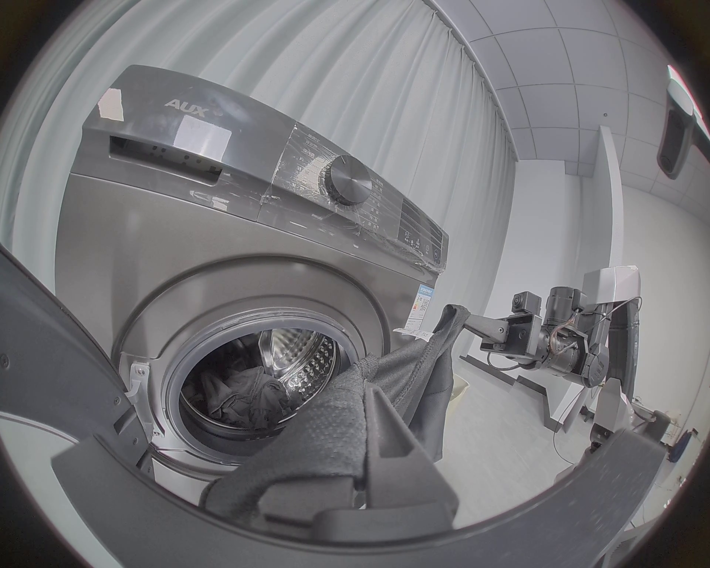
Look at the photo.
1. Give me the range from the camera to the spot at (477, 311).
Approximately 1.9 m.
2. Check which of the spot at (489, 301) and the spot at (474, 239) is farther from the camera.
I'd go with the spot at (489, 301).
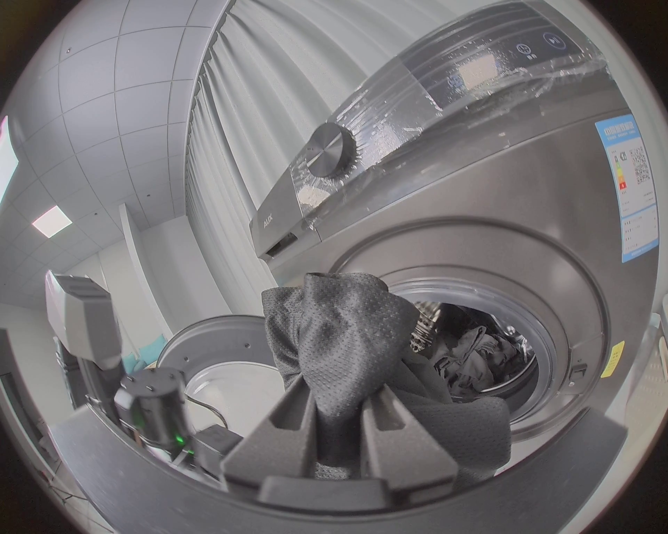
3. Give me the range from the camera to the spot at (362, 263).
Approximately 0.2 m.
4. Check which of the spot at (236, 203) and the spot at (385, 122) is farther from the camera.
I'd go with the spot at (236, 203).
